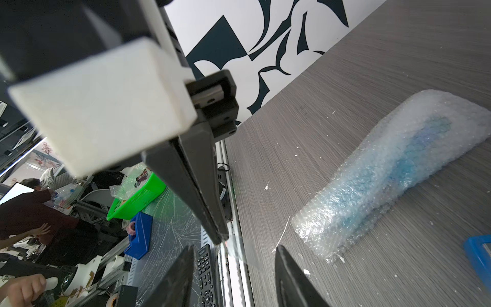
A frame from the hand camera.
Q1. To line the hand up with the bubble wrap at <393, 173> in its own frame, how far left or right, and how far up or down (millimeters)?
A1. 216 millimeters right and 40 millimeters down

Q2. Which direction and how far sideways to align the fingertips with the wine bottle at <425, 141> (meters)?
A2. 0.262 meters right

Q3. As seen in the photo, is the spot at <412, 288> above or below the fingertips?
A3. Below

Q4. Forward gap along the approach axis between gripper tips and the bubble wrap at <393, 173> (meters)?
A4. Approx. 0.142 meters

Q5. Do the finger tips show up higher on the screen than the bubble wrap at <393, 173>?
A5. No

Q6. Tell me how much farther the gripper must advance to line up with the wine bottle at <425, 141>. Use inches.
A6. Approx. 6.4 inches

